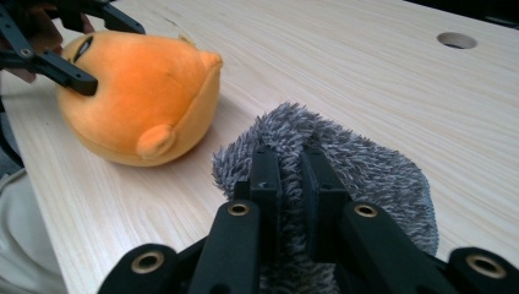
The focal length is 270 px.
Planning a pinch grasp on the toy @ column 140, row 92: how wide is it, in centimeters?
Roughly 13.3 centimeters.
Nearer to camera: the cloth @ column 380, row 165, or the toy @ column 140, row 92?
The cloth.
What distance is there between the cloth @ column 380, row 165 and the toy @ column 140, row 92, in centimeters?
Roughly 17.2 centimeters.
